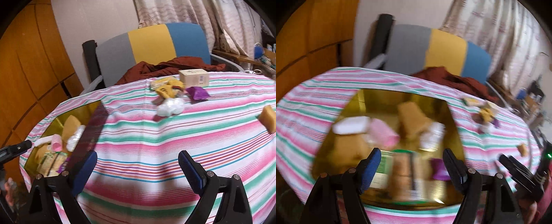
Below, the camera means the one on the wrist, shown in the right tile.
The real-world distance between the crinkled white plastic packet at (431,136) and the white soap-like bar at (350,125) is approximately 16.2 cm.
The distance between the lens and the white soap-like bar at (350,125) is 17.3 cm.
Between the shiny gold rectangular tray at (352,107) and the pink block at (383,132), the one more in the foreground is the pink block.
